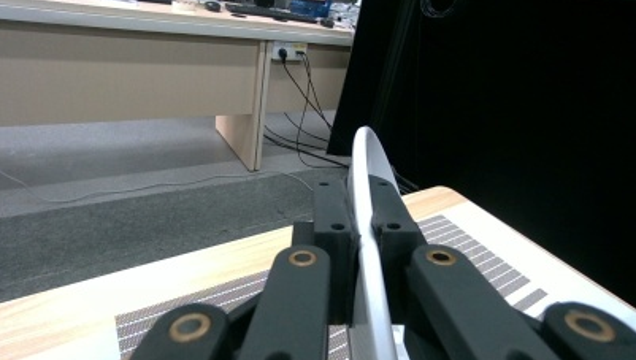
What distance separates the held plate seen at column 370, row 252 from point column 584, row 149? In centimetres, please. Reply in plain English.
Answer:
As the crow flies, the held plate seen at column 370, row 252 to point column 584, row 149 is 120cm.
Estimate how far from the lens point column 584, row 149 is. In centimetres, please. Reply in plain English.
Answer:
The range from the camera to point column 584, row 149 is 100cm.
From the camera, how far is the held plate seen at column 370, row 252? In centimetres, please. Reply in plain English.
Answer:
From where the picture was taken, the held plate seen at column 370, row 252 is about 8cm away.
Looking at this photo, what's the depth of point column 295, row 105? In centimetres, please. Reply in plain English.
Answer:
From where the picture was taken, point column 295, row 105 is about 175cm away.
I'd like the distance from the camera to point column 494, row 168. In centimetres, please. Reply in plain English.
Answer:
Seen from the camera, point column 494, row 168 lies at a depth of 124cm.
